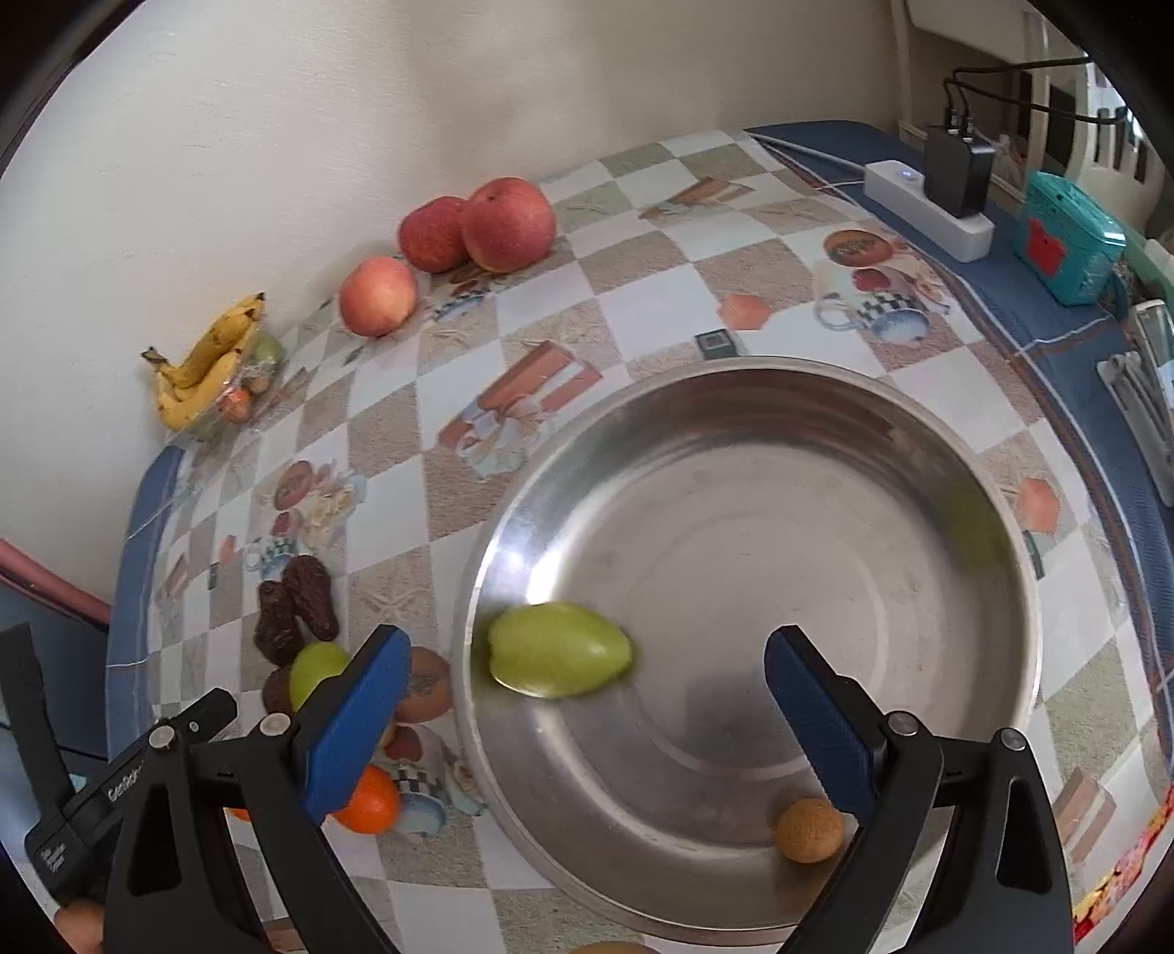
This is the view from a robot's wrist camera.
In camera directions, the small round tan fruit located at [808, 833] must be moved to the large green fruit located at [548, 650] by 8.7 cm to the left, 5.8 cm up and 4.5 cm forward.
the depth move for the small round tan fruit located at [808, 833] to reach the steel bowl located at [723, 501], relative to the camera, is farther
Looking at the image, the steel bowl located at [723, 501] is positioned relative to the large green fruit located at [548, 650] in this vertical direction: up.
